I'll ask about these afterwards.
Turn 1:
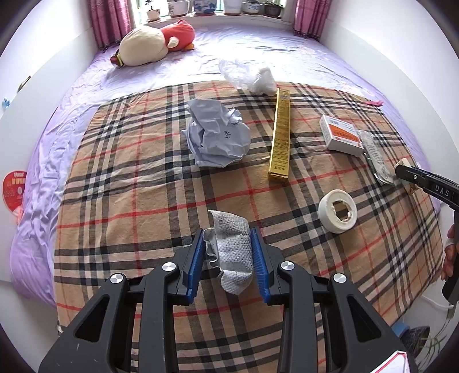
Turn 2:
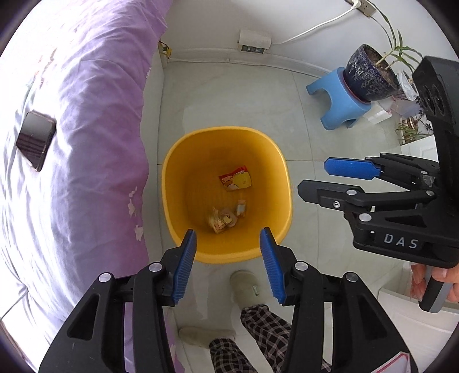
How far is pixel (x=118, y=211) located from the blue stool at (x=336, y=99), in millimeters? roughly 872 millimetres
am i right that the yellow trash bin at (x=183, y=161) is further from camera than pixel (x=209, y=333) no
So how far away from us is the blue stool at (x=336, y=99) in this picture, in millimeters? roughly 613 millimetres
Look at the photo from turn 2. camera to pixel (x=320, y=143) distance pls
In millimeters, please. roughly 745 millimetres
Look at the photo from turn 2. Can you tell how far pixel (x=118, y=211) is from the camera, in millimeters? roughly 211 millimetres
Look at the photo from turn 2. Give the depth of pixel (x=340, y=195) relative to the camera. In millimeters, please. roughly 100 millimetres
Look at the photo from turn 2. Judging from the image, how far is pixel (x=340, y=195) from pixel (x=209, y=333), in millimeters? roughly 780 millimetres
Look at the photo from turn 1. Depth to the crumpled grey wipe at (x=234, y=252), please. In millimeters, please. roughly 102 millimetres
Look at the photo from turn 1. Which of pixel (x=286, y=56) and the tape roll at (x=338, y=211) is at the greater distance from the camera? pixel (x=286, y=56)
